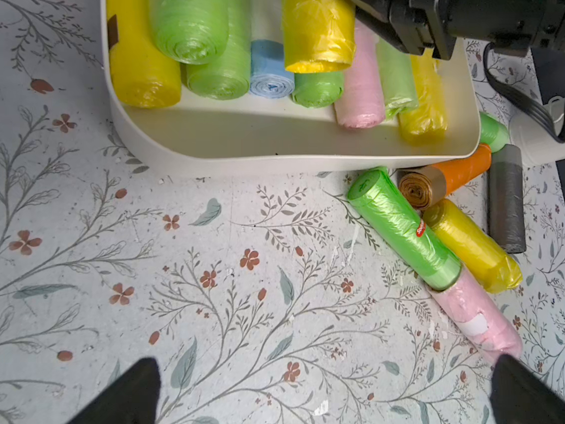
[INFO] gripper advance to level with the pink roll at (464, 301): 20.3 cm
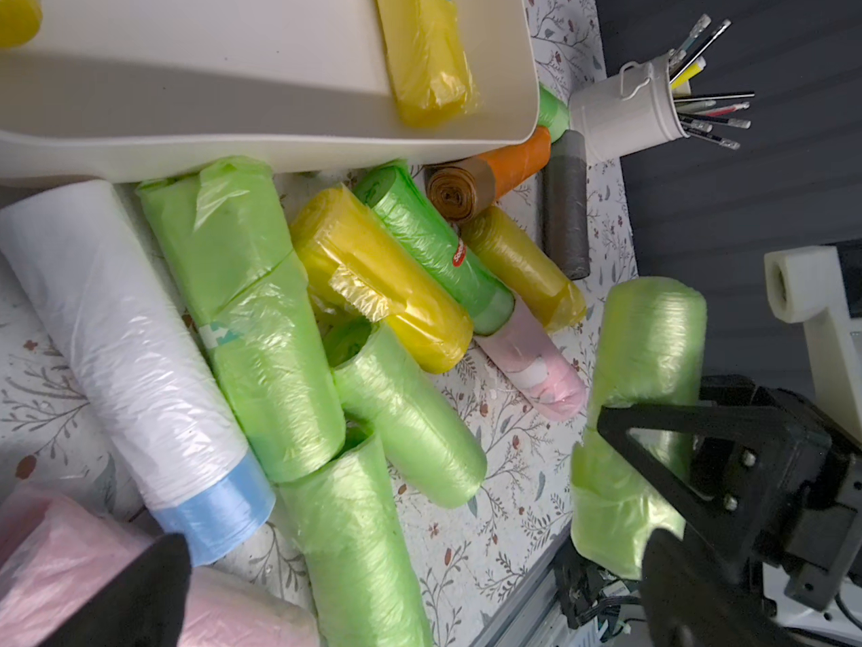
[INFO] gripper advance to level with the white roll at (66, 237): 8.6 cm
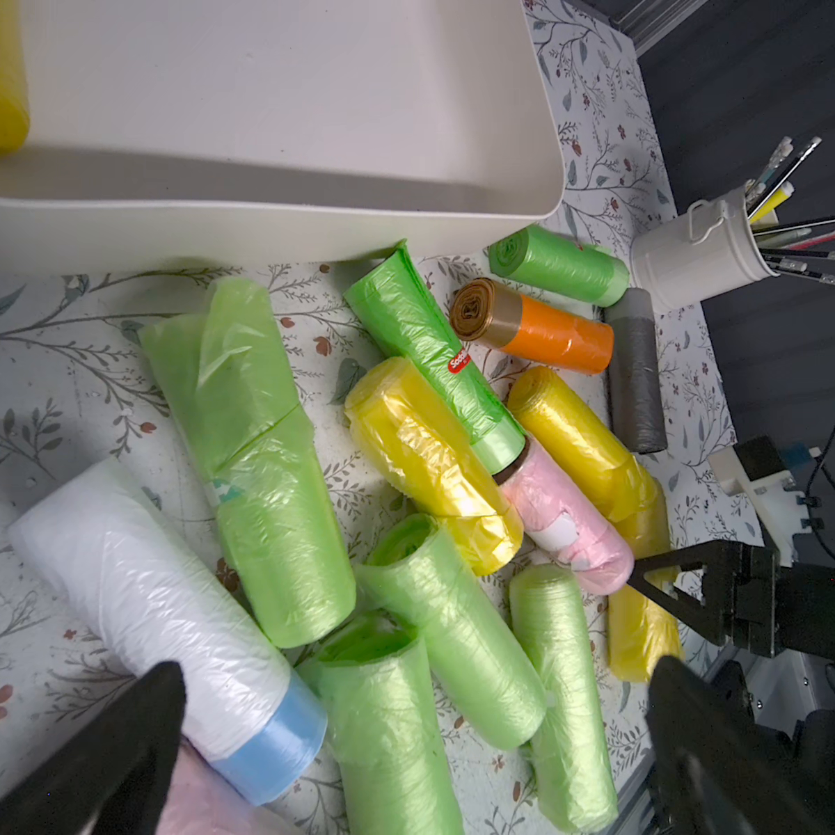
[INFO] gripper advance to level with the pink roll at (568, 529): 19.3 cm
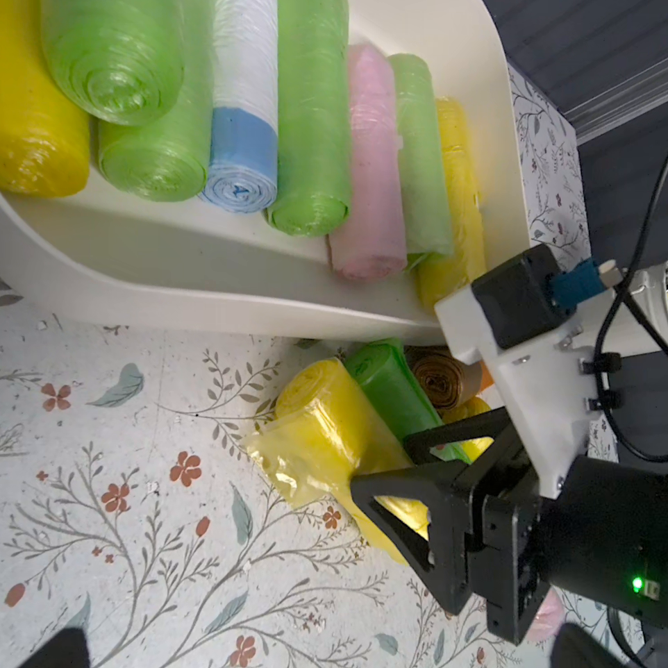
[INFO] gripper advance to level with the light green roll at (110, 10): 12.7 cm
